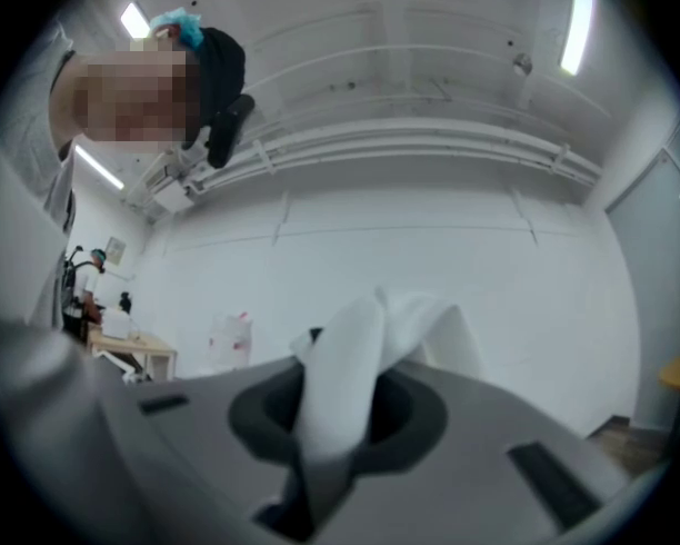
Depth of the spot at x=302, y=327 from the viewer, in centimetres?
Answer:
roughly 120.3 centimetres
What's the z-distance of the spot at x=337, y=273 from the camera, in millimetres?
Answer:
roughly 1290 millimetres
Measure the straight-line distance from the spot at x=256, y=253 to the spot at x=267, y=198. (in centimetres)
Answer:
roughly 78.5 centimetres
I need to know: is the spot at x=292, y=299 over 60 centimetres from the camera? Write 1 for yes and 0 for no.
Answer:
1
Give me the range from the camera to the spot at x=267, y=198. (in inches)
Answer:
roughly 73.7 inches
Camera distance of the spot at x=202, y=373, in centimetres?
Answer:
roughly 94.9 centimetres
